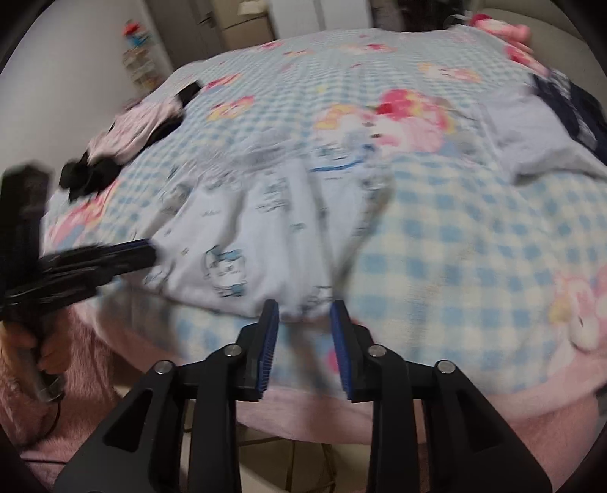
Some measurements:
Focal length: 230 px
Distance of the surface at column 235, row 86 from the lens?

48.4 cm.

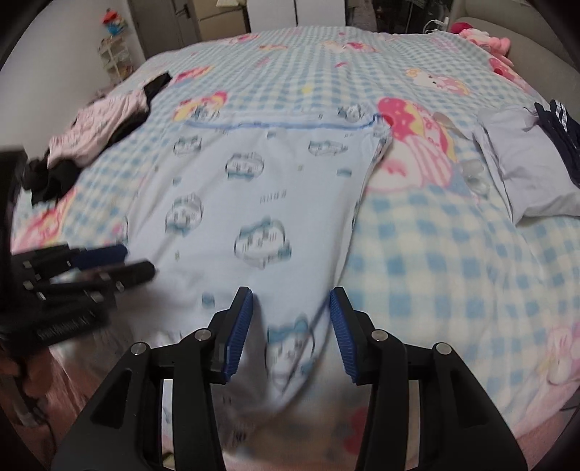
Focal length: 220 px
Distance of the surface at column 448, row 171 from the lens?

17.8 cm.

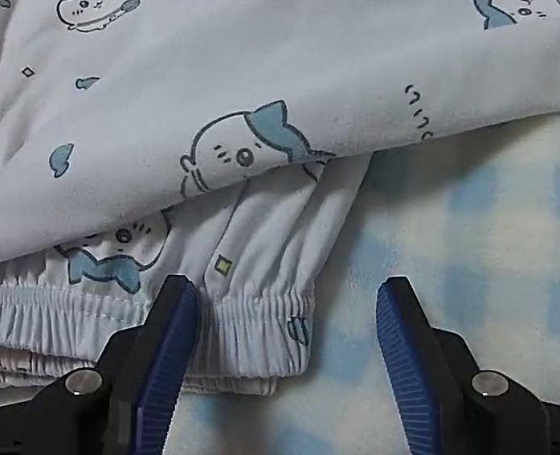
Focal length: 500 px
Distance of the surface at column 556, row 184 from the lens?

10.5 cm.

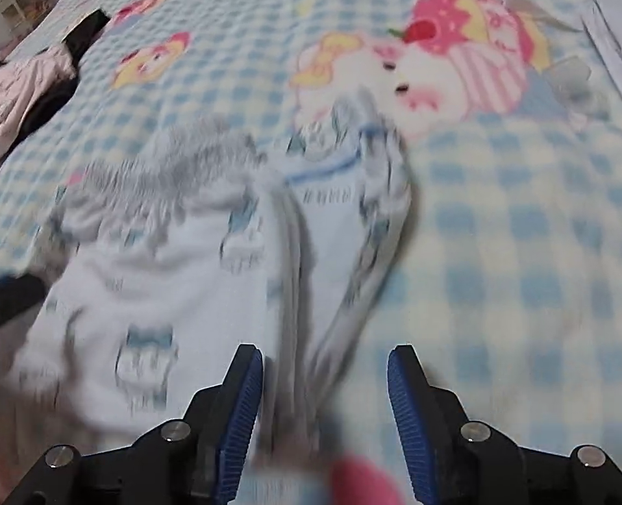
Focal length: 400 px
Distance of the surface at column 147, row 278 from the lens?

19.2 cm.

